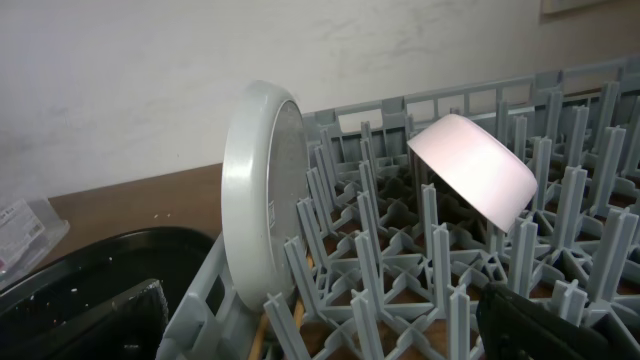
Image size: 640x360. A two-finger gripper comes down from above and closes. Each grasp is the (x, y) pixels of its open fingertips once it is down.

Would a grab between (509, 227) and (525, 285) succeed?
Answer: Yes

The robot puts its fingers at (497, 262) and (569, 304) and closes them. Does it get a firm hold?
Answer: No

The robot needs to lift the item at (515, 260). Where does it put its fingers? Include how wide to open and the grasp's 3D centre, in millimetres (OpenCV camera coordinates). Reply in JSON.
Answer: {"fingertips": [[493, 245], [556, 268]], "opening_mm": 41, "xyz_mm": [142, 53, 223]}

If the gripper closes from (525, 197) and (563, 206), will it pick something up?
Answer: No

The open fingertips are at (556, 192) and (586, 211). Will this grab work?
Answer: Yes

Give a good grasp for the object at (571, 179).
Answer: [[551, 183], [590, 223]]

